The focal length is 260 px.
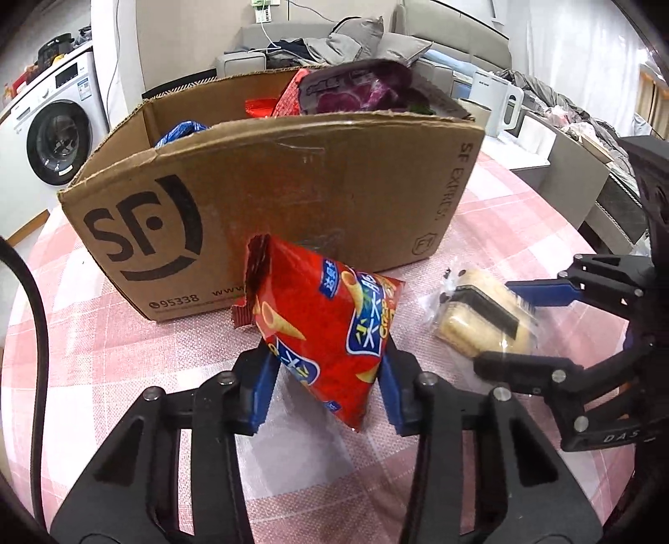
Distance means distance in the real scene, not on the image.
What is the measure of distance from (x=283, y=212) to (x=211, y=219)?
0.106 feet

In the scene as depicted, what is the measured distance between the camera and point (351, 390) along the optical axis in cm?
9.4

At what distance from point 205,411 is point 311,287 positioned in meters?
0.05

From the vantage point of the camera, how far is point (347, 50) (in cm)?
131.2

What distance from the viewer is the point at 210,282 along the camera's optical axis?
13.4 centimetres

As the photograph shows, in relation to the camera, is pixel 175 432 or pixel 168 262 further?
pixel 168 262

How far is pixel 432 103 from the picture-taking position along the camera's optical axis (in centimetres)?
11.2

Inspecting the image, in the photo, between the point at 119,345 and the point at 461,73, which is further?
the point at 461,73

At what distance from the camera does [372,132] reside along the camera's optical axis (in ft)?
0.30

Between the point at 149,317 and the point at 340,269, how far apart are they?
138mm

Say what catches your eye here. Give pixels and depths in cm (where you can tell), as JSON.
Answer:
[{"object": "red triangular snack bag", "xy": [326, 331], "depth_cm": 9.0}, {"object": "packet", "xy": [480, 322]}, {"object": "white kettle", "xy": [497, 101], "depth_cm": 71.3}, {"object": "SF cardboard box", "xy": [292, 193], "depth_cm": 10.5}]

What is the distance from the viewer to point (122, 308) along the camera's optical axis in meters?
0.16

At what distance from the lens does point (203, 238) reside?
10.8cm

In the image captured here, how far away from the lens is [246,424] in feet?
0.20

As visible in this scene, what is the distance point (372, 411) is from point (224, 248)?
0.391ft

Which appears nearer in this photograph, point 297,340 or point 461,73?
point 297,340

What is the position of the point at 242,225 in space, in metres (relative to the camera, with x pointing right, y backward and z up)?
(-0.039, -0.110, 0.017)

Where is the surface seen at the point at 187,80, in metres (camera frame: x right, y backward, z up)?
(-1.219, -1.510, 1.563)
